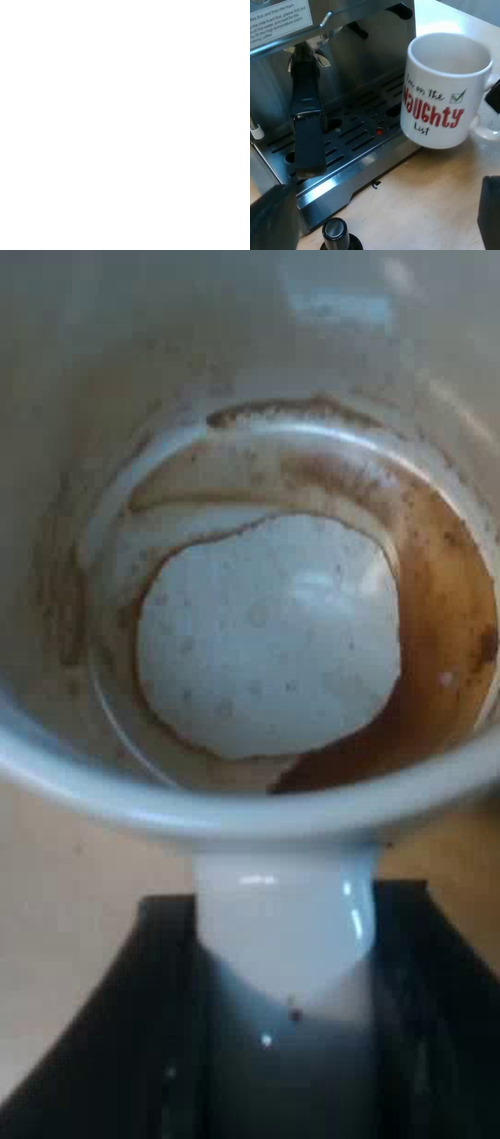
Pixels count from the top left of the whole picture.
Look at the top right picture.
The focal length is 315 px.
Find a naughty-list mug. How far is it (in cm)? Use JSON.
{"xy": [437, 99], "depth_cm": 29.2}
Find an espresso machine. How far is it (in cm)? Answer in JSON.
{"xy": [364, 63], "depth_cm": 46.0}
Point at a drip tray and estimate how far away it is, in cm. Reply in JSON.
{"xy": [348, 136], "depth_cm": 41.0}
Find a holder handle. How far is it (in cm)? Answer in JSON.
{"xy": [307, 125], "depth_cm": 23.1}
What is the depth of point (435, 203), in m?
0.403
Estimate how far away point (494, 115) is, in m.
0.515
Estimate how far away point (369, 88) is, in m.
0.480
